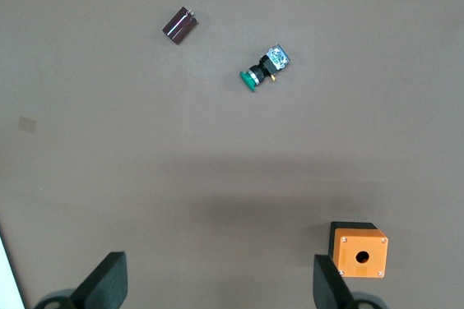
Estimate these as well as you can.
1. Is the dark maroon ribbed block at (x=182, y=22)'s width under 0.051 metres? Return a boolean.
true
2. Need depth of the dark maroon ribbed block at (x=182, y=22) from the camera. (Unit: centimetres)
50.2 centimetres
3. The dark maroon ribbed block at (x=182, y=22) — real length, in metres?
0.052 metres
